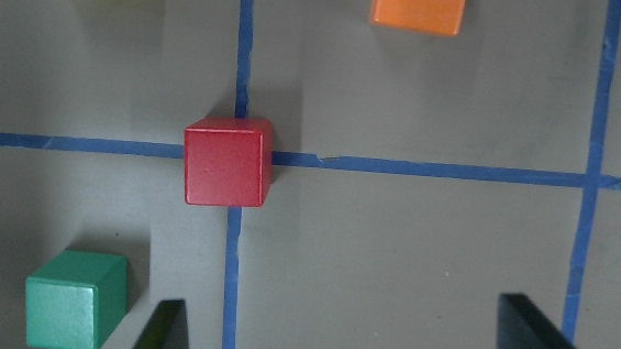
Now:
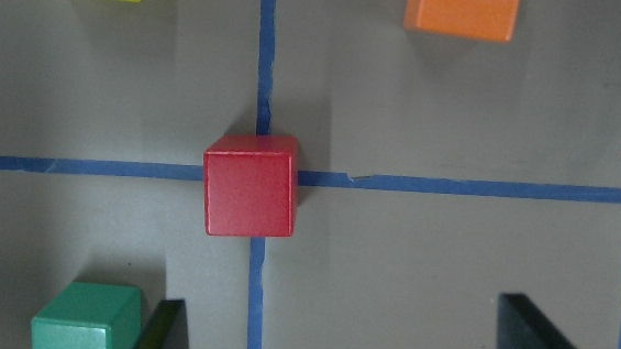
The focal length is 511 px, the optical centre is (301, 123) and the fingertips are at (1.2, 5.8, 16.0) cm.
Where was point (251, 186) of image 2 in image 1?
[226, 160]
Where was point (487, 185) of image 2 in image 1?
[443, 167]
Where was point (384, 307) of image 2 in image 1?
[348, 278]
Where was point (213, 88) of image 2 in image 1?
[196, 75]
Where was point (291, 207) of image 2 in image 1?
[262, 180]
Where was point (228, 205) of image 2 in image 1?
[205, 177]
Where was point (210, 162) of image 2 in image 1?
[190, 138]
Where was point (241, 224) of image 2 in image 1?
[217, 194]
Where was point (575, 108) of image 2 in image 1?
[522, 99]
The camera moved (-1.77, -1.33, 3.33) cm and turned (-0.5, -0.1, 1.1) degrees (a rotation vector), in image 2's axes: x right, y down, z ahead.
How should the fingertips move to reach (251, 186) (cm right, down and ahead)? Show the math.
In image 1: (226, 160)
Lens distortion: small
Without the rotation = (226, 160) rotated by (0.5, 0.1, -1.1) degrees = (228, 157)
Parallax in y = 157 − 186 = -29 px
Pixels from centre = 157 − 123 = 34 px
Depth = (focal length × move down − pixels from centre × move ahead) ÷ parallax = (511 × (-1.33) − 34 × 3.33) ÷ (-29) = (-679.63 − 113.22) ÷ (-29) = -792.85 ÷ (-29) = 27.3 cm
Right of the camera = (x − centre x) × depth ÷ focal length = (251 − 301) × 27.3 ÷ 511 = -2.7 cm
Down from the camera = (y − centre y) × depth ÷ focal length = (186 − 123) × 27.3 ÷ 511 = 3.4 cm
Offset = (right, down, depth) − fingertips = (-2.7, 3.4, 27.3) − (1.2, 5.8, 16.0) = (-3.9, -2.4, 11.3) cm
Would the fingertips close on that exact spot? no
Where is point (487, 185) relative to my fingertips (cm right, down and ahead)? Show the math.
In image 1: (443, 167)
Lens distortion: small
Without the rotation = (443, 167) rotated by (0.5, 0.1, -1.1) degrees = (445, 160)
Parallax in x = 445 − 487 = -42 px
Pixels from centre = 445 − 301 = 144 px
Depth = (focal length × move right − pixels from centre × move ahead) ÷ parallax = (511 × (-1.77) − 144 × 3.33) ÷ (-42) = (-904.47 − 479.52) ÷ (-42) = -1383.99 ÷ (-42) = 33.0 cm
Right of the camera = (x − centre x) × depth ÷ focal length = (487 − 301) × 33.0 ÷ 511 = 12.0 cm
Down from the camera = (y − centre y) × depth ÷ focal length = (185 − 123) × 33.0 ÷ 511 = 4.0 cm
Offset = (right, down, depth) − fingertips = (12.0, 4.0, 33.0) − (1.2, 5.8, 16.0) = (10.8, -1.8, 17.0) cm
Would the fingertips close on that exact spot? no
